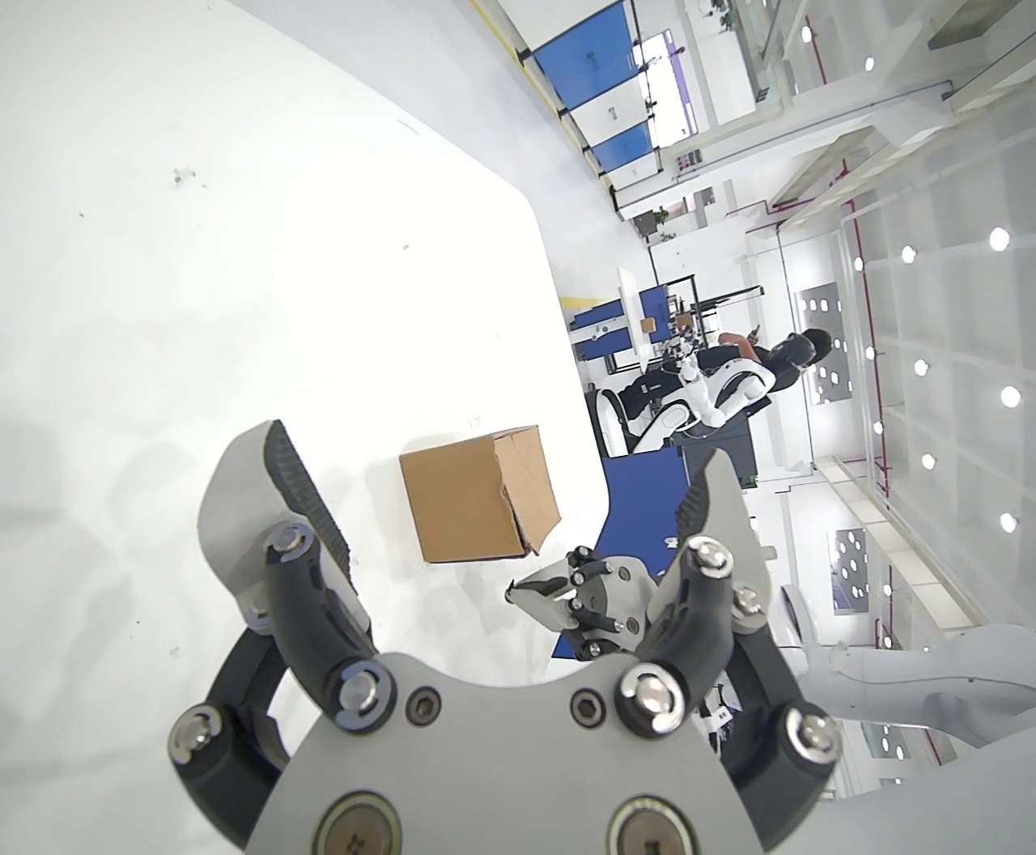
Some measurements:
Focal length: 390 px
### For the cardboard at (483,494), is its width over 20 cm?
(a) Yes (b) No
(b)

